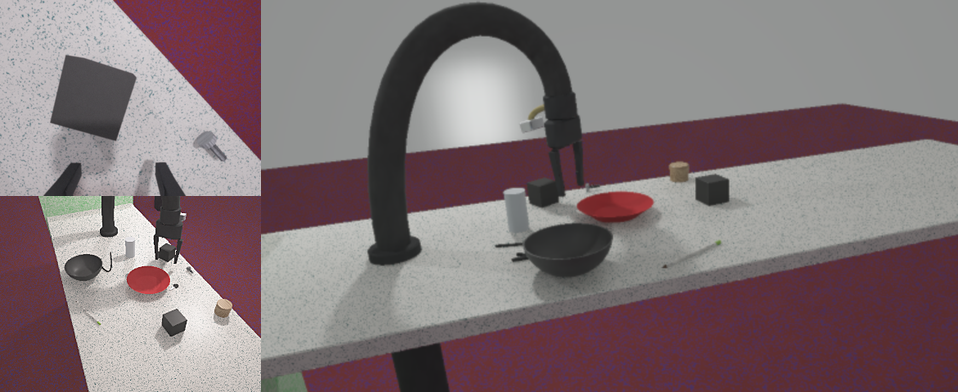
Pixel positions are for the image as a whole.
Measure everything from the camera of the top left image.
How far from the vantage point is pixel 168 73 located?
0.530 feet

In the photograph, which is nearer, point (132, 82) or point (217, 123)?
point (132, 82)

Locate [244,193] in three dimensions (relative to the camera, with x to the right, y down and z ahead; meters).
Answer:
(0.139, 0.116, 0.195)

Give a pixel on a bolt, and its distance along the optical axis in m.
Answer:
[209,142], 0.158 m

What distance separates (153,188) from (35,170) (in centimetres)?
13.6

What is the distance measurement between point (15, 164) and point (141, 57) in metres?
0.18

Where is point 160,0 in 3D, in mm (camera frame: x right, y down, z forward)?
(148, -473, 780)

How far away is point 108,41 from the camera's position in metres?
0.15

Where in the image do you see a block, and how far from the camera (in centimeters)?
(92, 97), 11.3 centimeters

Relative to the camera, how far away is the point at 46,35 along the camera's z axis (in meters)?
0.15

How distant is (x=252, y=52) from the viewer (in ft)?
2.78

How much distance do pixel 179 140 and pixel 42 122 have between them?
14.9 centimetres

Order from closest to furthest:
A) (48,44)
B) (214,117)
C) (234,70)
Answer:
(48,44) < (214,117) < (234,70)

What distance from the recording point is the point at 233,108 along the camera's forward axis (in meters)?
0.91

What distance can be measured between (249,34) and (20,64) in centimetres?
103.0

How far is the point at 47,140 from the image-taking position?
172 mm

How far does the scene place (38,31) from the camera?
0.15 meters

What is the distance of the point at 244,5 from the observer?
0.80 metres

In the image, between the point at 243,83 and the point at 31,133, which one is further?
the point at 243,83
